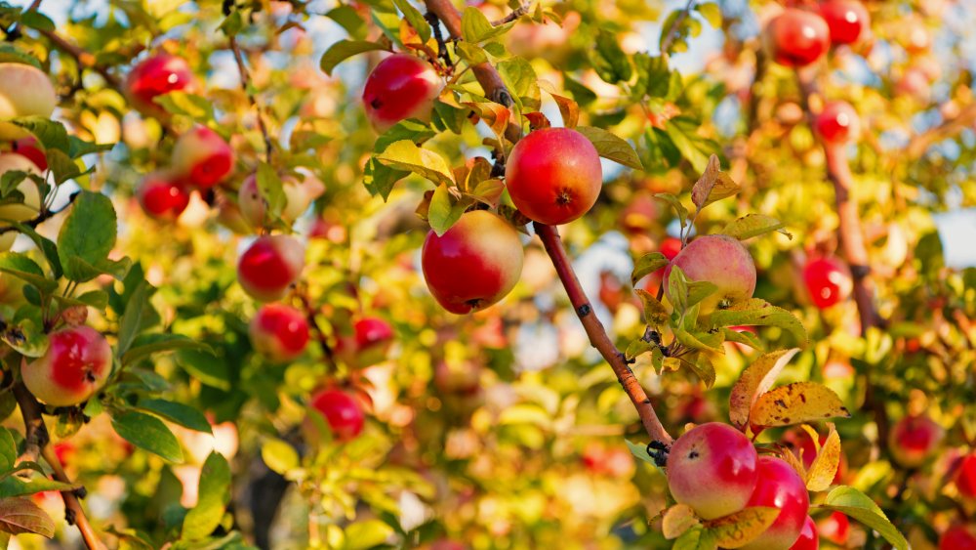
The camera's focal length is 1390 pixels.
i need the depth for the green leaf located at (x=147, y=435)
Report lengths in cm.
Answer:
about 107.5cm
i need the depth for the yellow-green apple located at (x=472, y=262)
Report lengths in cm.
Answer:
about 92.8cm
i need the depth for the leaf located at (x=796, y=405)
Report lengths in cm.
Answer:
about 88.8cm
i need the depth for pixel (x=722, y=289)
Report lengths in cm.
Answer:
about 91.2cm
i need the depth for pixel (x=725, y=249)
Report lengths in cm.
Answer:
about 91.6cm
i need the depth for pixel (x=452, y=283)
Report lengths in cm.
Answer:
about 94.4cm
